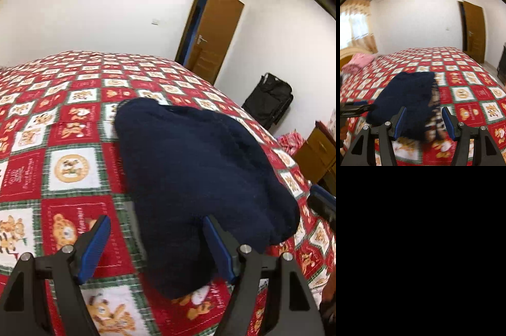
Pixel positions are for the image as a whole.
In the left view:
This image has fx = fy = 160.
### From the camera, how far is the red checked bedspread at (31, 160)? Use mm.
179

### Which sits closer to the camera, pixel (109, 86) or pixel (165, 249), in this frame?
pixel (165, 249)

### So how much further back is pixel (116, 253) than pixel (207, 272), then? Use mm.
31

### What depth would a depth sensor at the camera report for pixel (110, 277)? Use mm.
121

### I'm wondering how far the red checked bedspread at (31, 160) is from pixel (165, 249). Use mm.
234

### Based on this photo, what's the distance between pixel (207, 272) and pixel (116, 253)? Use mm.
92

